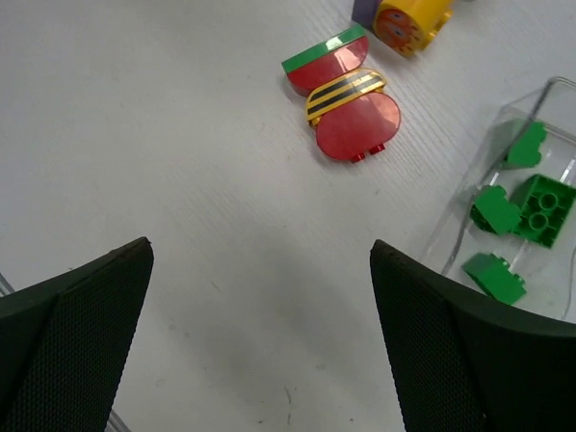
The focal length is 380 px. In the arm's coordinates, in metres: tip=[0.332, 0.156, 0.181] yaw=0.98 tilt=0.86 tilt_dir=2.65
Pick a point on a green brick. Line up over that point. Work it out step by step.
Green brick: pixel (355, 32)
Spot straight below the gripper: (291, 218)
Gap right in the picture ≈ 0.048 m
Gap up in the picture ≈ 0.138 m
Picture right, in the arm's axes = (cos(yaw), sin(yaw)) = (cos(0.98), sin(0.98)) = (0.557, 0.830)
Picture up, in the arm's axes = (-sin(yaw), cos(yaw)) = (-0.830, 0.557)
Move = gap right × picture right + gap up × picture up = 0.048 × (0.557, 0.830) + 0.138 × (-0.830, 0.557) = (-0.088, 0.117) m
Goal = tip + move = (0.332, 0.156) + (-0.088, 0.117) = (0.244, 0.273) m
Distance to move = √((-0.088)² + 0.117²) = 0.146 m
Lined up before moving (within 0.02 m)? 0.146 ≥ 0.02, so no
